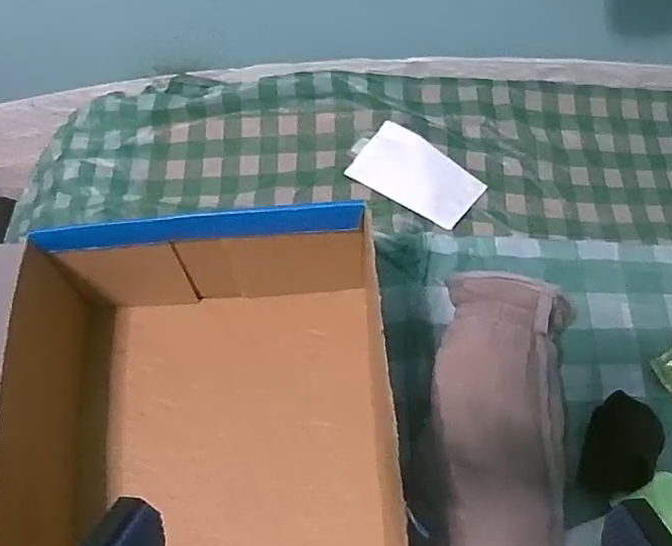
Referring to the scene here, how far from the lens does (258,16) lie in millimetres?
892

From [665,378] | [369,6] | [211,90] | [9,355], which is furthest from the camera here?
[211,90]

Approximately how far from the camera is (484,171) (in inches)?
36.40

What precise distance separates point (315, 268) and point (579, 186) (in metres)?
0.64

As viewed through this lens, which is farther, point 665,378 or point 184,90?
point 184,90

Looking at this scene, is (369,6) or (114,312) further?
(369,6)

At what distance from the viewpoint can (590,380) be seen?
0.42 metres

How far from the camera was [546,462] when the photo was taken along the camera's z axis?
0.36 metres

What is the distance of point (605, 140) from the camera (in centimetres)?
95.3

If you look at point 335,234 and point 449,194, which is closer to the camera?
point 335,234

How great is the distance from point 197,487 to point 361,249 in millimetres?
197

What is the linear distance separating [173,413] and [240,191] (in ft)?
1.86

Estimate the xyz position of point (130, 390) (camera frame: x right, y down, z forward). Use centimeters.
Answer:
(-15.2, 8.4, 43.3)

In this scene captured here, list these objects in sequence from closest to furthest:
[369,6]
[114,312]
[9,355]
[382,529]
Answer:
[9,355]
[382,529]
[114,312]
[369,6]

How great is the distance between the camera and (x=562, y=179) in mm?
925

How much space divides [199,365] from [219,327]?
33mm

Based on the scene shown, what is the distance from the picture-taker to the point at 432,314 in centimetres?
45.4

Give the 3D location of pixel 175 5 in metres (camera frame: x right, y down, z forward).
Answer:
(-0.247, -0.408, 0.858)

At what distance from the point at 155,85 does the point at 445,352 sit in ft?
2.62

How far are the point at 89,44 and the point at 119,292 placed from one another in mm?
650

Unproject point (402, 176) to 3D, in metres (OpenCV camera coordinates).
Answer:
(0.097, -0.145, 0.913)

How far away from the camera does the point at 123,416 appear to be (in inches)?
16.69

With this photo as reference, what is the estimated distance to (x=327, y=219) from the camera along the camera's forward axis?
0.38 meters
